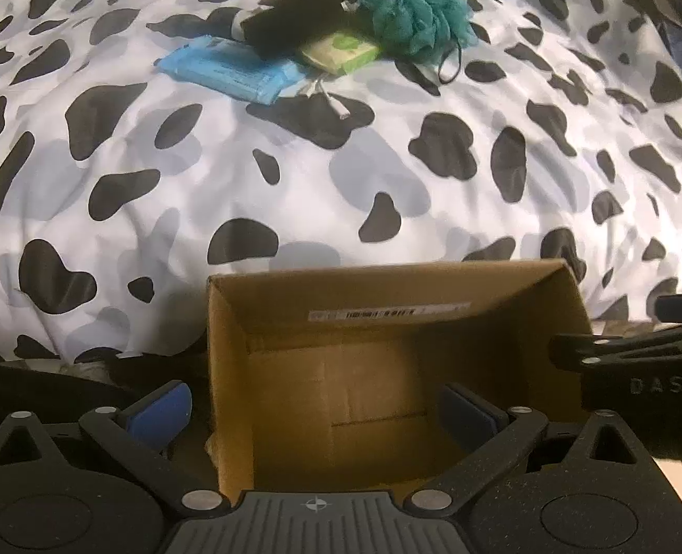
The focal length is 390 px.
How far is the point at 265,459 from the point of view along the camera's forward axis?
32.0 cm

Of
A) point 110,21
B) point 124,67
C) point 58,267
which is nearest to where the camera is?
point 58,267

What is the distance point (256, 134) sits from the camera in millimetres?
288

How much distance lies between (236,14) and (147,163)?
0.217 m

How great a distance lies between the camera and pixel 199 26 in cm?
36.2

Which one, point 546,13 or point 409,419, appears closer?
point 409,419

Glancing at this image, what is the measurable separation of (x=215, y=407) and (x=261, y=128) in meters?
0.214

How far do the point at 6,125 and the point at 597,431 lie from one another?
1.581 ft

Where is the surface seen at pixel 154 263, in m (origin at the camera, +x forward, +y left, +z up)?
(0.257, 0.134, 0.011)

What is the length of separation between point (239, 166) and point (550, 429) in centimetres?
25.9

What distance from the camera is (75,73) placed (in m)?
0.282

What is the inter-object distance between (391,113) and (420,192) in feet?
0.279

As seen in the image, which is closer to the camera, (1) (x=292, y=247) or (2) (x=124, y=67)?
(1) (x=292, y=247)

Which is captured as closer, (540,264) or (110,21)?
(540,264)

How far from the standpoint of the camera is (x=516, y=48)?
1.415ft

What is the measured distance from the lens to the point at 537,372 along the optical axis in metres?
0.292

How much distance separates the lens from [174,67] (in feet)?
0.989

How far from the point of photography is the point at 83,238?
242 mm

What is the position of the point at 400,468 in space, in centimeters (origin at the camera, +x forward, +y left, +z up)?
(33.2, -5.8, -17.9)

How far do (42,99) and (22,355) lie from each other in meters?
0.249

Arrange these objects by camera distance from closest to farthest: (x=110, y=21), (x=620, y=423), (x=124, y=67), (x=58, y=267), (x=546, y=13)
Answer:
(x=620, y=423)
(x=58, y=267)
(x=124, y=67)
(x=110, y=21)
(x=546, y=13)

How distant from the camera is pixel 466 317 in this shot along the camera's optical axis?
1.081 feet

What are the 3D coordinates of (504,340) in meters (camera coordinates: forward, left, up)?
(0.332, -0.151, -0.056)
